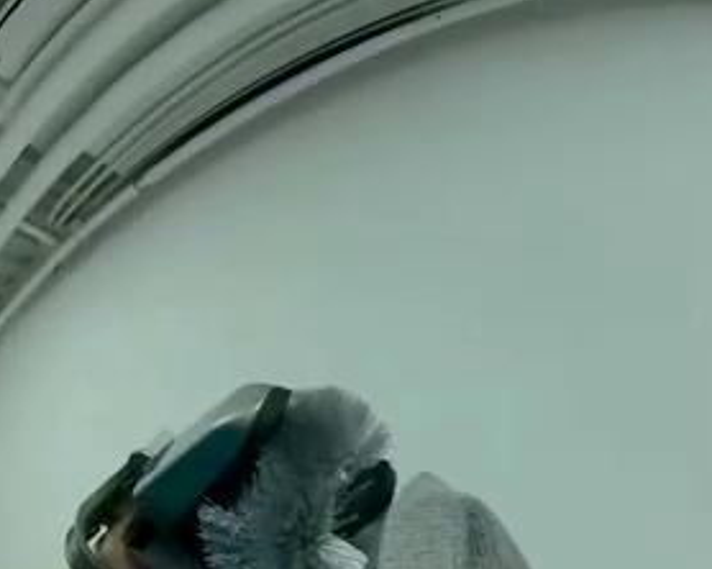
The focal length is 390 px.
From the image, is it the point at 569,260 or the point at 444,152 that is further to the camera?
the point at 444,152

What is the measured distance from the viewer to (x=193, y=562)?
14.4 centimetres

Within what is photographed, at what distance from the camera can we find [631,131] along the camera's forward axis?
0.760m

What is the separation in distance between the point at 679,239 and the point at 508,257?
337 mm

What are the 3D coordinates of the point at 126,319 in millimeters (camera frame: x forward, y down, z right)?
(1204, 72, -727)

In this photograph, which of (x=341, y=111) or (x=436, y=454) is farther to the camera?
(x=341, y=111)

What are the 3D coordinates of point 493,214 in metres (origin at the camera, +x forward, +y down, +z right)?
(0.789, -0.154, 0.272)

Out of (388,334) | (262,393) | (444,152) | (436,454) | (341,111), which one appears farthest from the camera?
(341,111)

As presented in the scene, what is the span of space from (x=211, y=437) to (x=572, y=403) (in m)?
0.599

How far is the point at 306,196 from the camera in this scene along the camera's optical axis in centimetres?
104.7

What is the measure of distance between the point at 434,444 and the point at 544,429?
0.631 ft

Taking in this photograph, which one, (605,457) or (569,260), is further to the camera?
(569,260)

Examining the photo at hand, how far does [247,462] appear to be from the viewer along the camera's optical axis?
12.0cm

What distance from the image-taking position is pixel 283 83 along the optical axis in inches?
46.78

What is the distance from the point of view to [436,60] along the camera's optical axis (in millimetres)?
1116

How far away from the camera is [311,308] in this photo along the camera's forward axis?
871mm

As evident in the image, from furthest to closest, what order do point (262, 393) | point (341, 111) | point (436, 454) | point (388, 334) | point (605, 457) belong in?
point (341, 111)
point (388, 334)
point (436, 454)
point (605, 457)
point (262, 393)

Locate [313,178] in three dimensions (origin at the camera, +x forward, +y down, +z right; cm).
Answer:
(106.7, -27.7, -11.1)

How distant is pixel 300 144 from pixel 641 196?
874mm

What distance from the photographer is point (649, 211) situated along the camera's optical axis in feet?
2.152

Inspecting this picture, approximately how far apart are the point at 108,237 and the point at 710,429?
188.0 centimetres

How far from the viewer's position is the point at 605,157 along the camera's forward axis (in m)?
0.753

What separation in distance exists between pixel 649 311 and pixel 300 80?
1.081 m
